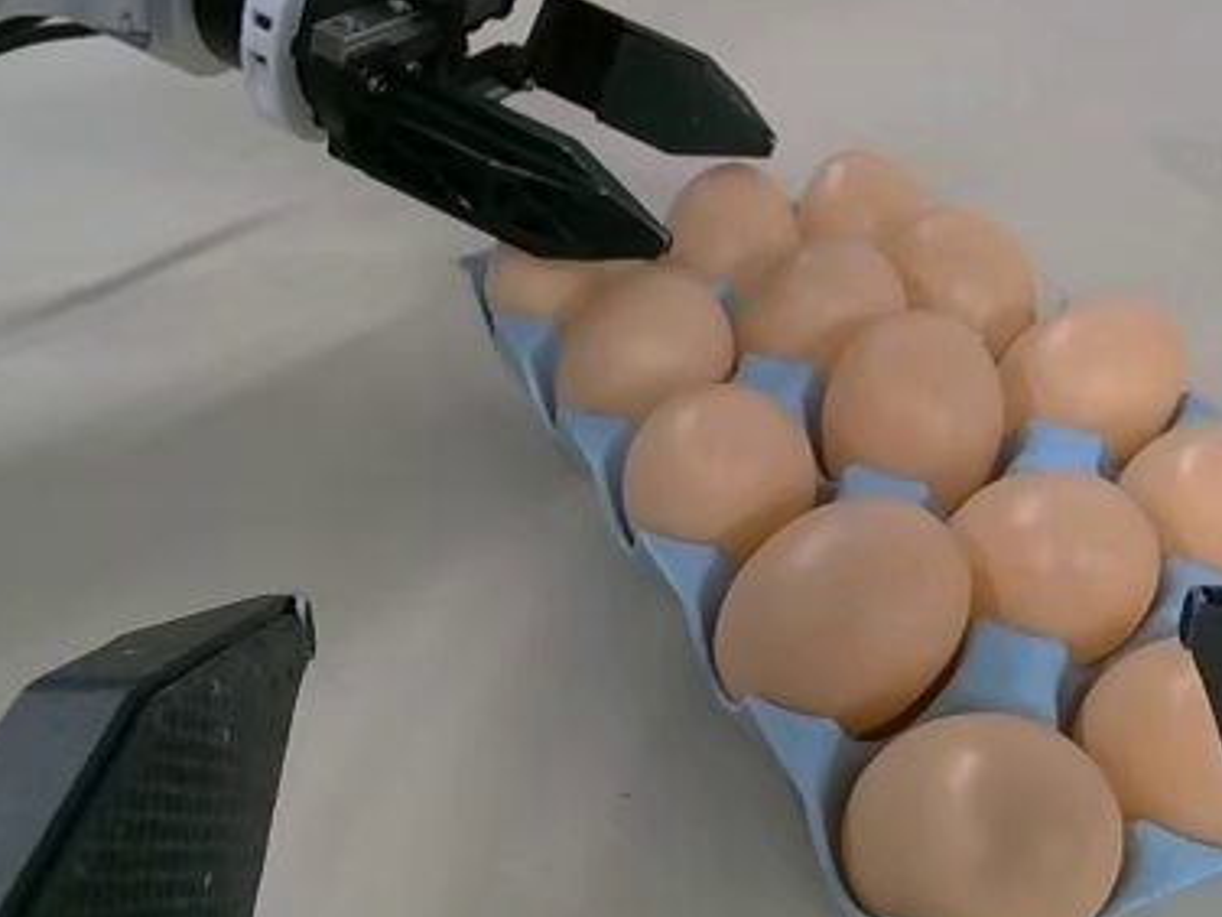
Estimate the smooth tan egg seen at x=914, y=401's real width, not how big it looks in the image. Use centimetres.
4.3cm
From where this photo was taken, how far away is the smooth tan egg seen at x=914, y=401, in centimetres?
29.2cm
